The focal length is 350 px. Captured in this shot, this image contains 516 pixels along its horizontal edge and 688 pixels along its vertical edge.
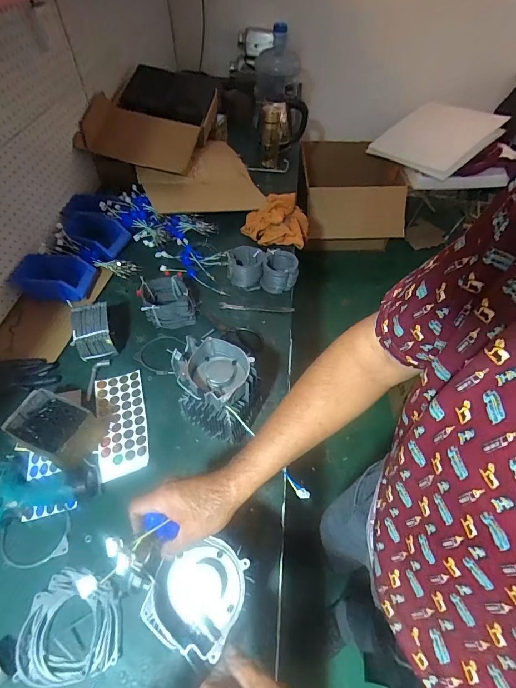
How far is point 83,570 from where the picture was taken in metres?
0.60

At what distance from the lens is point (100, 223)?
43.35 inches

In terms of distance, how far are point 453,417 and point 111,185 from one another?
133.0 centimetres

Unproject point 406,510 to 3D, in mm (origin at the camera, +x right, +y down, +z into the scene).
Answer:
(128, 145, 304)

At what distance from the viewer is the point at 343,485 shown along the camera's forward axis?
1.41 m

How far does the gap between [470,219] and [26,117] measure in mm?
2316

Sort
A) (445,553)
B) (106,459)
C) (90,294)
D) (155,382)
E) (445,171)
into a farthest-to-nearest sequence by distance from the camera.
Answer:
1. (445,171)
2. (90,294)
3. (155,382)
4. (106,459)
5. (445,553)

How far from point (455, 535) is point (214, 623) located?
33.5 cm

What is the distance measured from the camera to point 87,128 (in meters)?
1.38

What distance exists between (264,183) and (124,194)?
545 mm

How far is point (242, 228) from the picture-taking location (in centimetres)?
119.5

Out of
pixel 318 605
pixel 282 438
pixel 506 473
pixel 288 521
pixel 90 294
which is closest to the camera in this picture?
pixel 506 473

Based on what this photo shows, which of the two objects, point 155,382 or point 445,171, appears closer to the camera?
point 155,382

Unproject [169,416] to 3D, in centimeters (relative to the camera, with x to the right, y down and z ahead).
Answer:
(-19.8, 16.2, 78.2)

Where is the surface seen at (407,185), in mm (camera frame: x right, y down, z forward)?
(869, -921, 2033)

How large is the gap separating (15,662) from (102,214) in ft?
3.50

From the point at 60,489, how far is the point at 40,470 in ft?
0.33

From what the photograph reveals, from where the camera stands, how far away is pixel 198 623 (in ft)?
1.40

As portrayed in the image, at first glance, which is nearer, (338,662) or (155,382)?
(155,382)

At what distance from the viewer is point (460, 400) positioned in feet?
0.77

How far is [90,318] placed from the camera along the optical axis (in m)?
0.81

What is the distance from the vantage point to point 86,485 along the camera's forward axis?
0.65 metres

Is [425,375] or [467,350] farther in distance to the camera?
[425,375]
